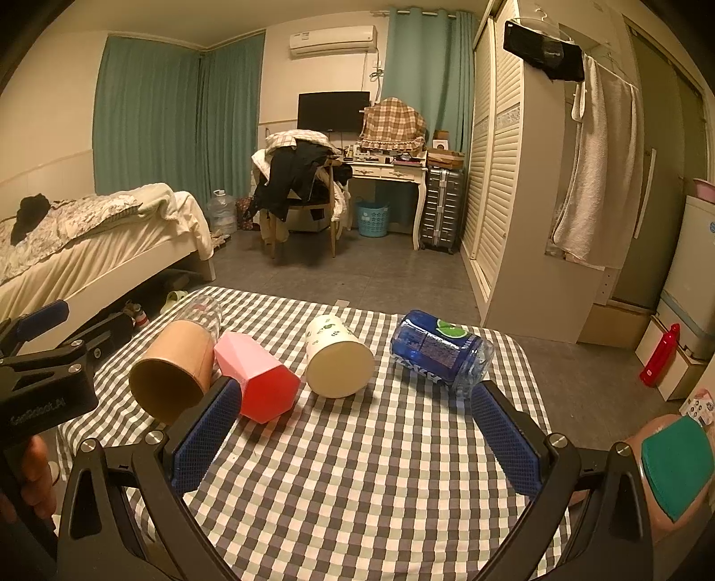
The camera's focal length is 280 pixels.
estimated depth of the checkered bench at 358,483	20 cm
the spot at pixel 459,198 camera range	203 cm
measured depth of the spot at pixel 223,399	9 cm
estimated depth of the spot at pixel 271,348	34 cm
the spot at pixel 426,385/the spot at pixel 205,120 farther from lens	the spot at pixel 205,120
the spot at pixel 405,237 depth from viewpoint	257 cm
